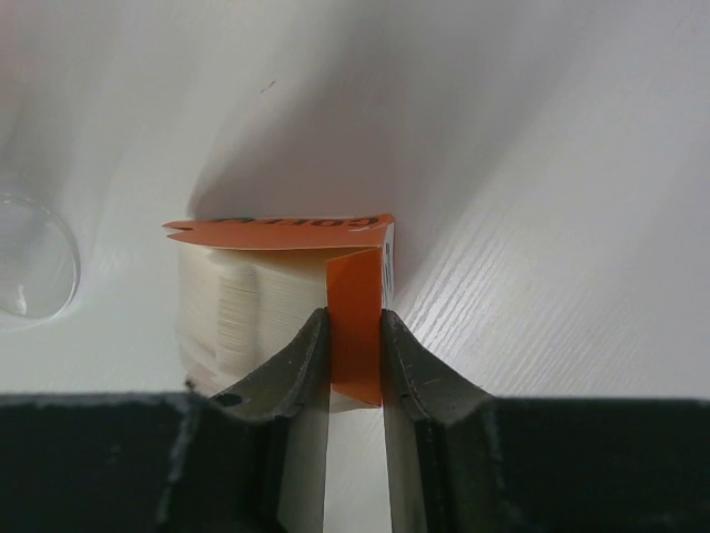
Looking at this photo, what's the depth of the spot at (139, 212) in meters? around 0.273 meters
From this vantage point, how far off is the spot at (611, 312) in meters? around 0.253 meters
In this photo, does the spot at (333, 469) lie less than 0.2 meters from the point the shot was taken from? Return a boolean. false
